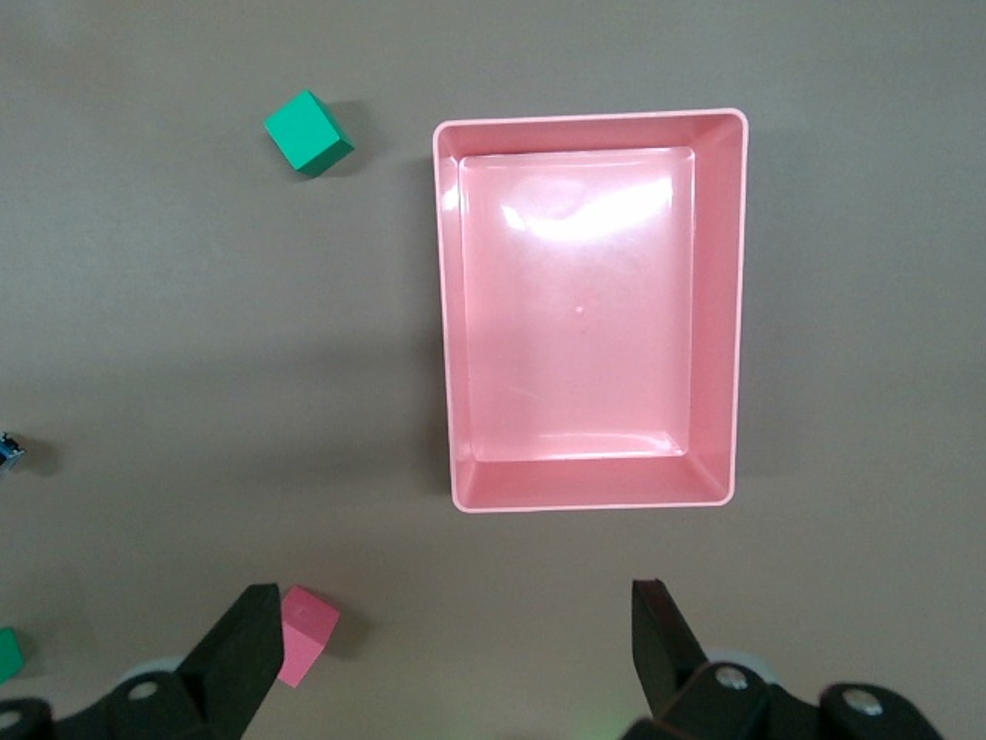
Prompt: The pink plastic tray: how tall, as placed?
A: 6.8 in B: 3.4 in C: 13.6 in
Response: B

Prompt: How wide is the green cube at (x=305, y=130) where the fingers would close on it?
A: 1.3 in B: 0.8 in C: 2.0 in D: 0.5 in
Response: C

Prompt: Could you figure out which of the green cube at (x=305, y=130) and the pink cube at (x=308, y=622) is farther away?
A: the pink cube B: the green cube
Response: A

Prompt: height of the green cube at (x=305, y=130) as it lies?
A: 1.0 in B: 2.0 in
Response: B

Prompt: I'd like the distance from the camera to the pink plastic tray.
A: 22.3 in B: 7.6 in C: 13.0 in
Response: A

